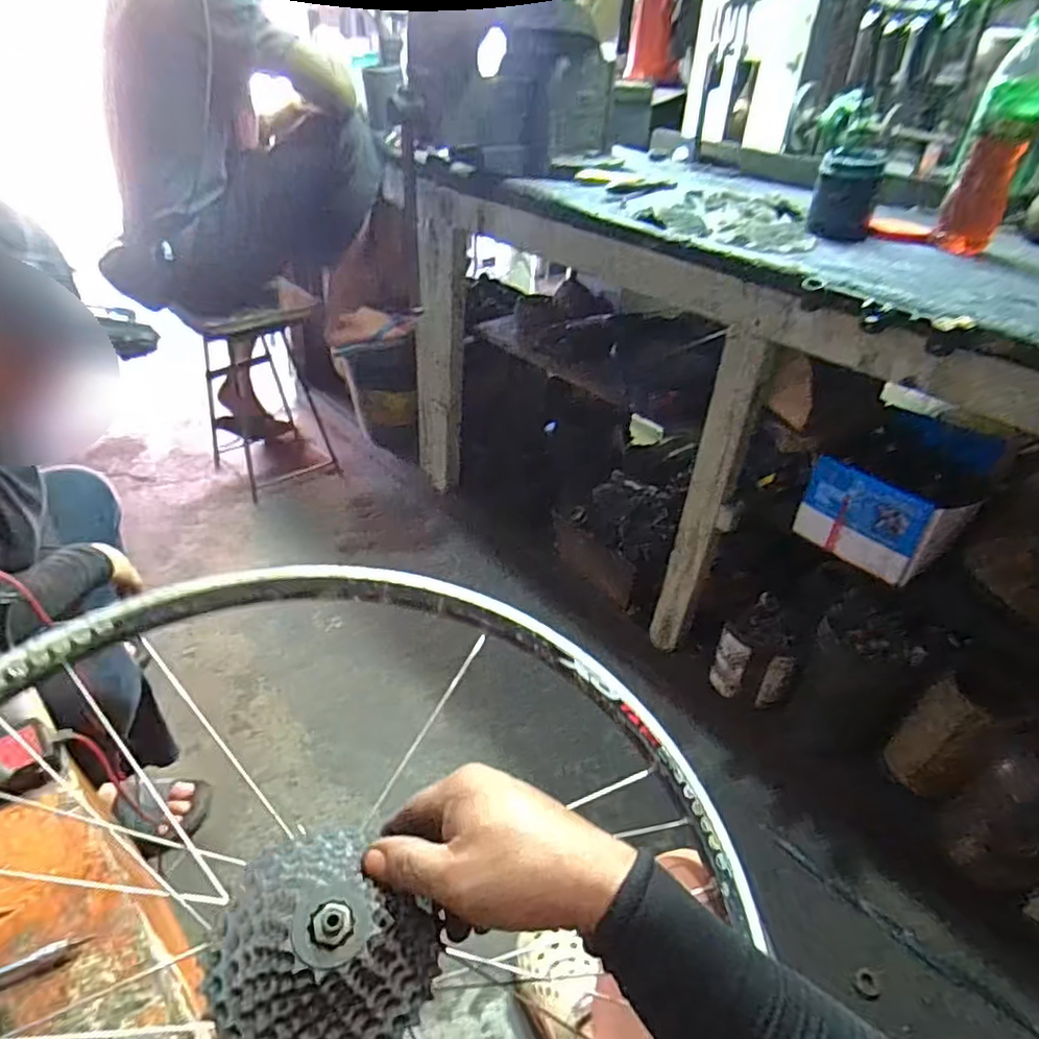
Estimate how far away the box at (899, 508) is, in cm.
103.8
